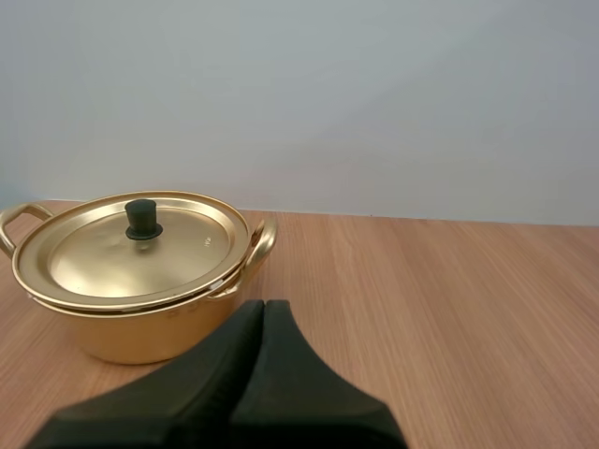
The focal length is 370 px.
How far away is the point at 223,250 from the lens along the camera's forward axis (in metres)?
0.28

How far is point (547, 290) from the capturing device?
1.280 feet

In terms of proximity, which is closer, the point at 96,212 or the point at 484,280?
the point at 96,212

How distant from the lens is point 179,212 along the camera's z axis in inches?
13.12

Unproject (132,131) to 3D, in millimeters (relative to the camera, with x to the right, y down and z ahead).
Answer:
(-215, -114, 447)

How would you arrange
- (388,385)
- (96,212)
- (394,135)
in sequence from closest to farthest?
1. (388,385)
2. (96,212)
3. (394,135)

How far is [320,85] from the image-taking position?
42.5 centimetres

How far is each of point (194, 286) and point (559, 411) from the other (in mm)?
276

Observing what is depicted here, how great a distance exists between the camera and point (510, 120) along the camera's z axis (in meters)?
0.45

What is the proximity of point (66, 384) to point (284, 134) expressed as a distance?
13.11 inches

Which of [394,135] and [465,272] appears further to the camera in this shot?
[394,135]

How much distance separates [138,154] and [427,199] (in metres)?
0.39

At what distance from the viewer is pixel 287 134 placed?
454mm

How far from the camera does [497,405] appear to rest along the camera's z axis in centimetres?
26.3

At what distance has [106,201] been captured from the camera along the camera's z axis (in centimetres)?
32.7

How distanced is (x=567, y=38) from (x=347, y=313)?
1.293ft

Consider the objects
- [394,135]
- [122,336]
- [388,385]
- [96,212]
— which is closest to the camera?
[122,336]

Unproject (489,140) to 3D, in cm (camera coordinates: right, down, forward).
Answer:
(23.6, -10.7, 46.4)

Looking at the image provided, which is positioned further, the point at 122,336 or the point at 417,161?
the point at 417,161

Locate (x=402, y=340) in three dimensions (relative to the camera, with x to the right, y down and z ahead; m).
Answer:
(0.084, 0.101, 0.313)

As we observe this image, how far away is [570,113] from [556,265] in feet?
0.62

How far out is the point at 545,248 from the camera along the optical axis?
18.54 inches

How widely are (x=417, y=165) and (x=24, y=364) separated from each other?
45.1 cm
